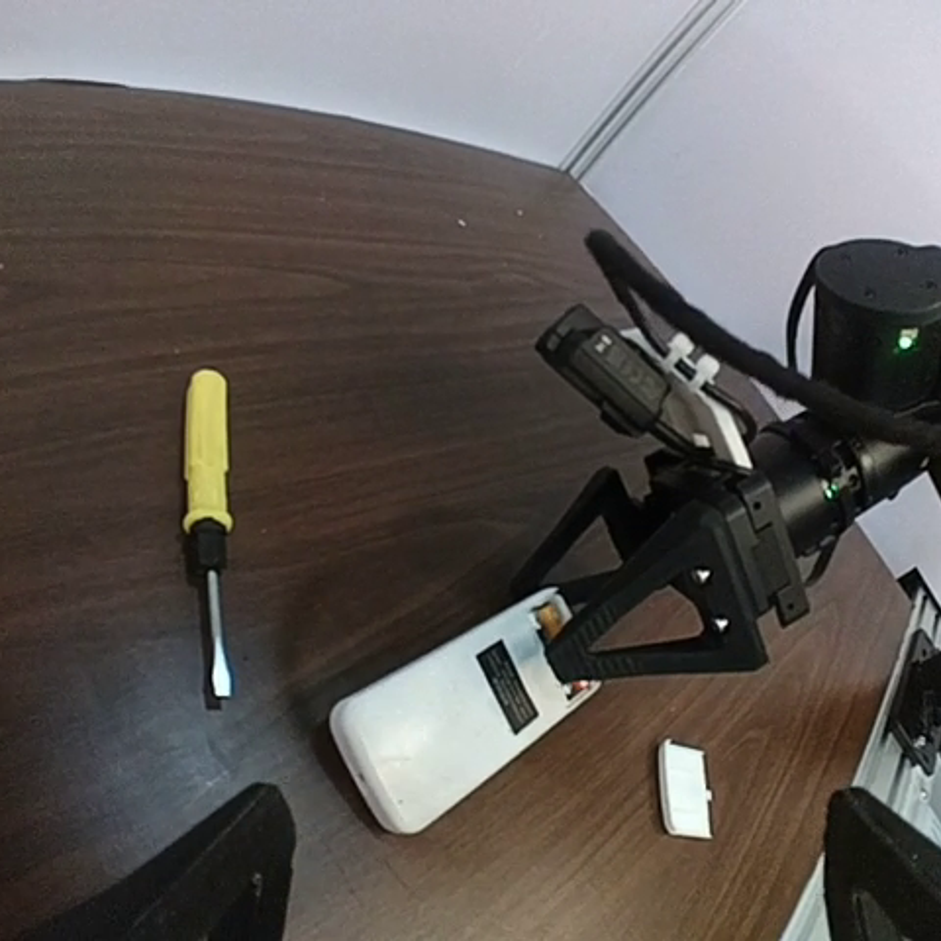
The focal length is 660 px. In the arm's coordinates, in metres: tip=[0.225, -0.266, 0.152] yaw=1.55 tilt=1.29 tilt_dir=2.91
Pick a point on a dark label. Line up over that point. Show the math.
Dark label: pixel (518, 706)
Where the gripper would land: (300, 908)
Gap right in the picture ≈ 0.070 m
Gap up in the picture ≈ 0.094 m
Picture right, in the arm's axes = (cos(yaw), sin(yaw)) = (cos(1.55), sin(1.55)) = (0.021, 1.000)
Picture up, in the arm's axes = (-sin(yaw), cos(yaw)) = (-1.000, 0.021)
Move = gap right × picture right + gap up × picture up = 0.070 × (0.021, 1.000) + 0.094 × (-1.000, 0.021) = (-0.093, 0.072) m
Goal = tip + move = (0.225, -0.266) + (-0.093, 0.072) = (0.132, -0.194) m
Distance to move = √((-0.093)² + 0.072²) = 0.118 m
Already lined up (within 0.02 m)? 0.118 ≥ 0.02, so no
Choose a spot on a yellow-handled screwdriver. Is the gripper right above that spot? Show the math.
Yellow-handled screwdriver: pixel (208, 520)
Where the gripper would land: (300, 908)
Gap right in the picture ≈ -0.071 m
Gap up in the picture ≈ 0.123 m
Picture right, in the arm's axes = (cos(yaw), sin(yaw)) = (cos(1.55), sin(1.55)) = (0.021, 1.000)
Picture up, in the arm's axes = (-sin(yaw), cos(yaw)) = (-1.000, 0.021)
Move = gap right × picture right + gap up × picture up = -0.071 × (0.021, 1.000) + 0.123 × (-1.000, 0.021) = (-0.124, -0.068) m
Goal = tip + move = (0.225, -0.266) + (-0.124, -0.068) = (0.101, -0.334) m
Distance to move = √((-0.124)² + (-0.068)²) = 0.141 m
Lined up (within 0.02 m)? 0.141 ≥ 0.02, so no
